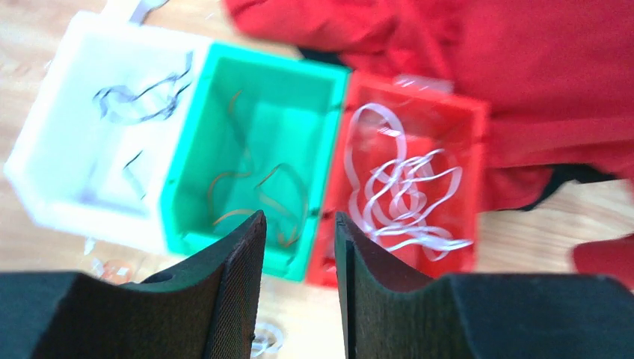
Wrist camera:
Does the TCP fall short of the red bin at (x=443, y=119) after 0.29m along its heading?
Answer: no
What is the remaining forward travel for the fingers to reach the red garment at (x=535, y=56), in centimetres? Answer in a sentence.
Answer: The forward distance from the fingertips along the gripper's axis to the red garment at (x=535, y=56) is 13.7cm.
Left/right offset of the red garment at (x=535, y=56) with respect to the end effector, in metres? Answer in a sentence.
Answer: With respect to the gripper tips, the lateral displacement of the red garment at (x=535, y=56) is 0.168m to the right.
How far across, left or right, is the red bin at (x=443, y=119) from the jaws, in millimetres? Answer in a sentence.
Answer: To be in line with the red bin at (x=443, y=119), the fingertips should slide 124mm to the right.
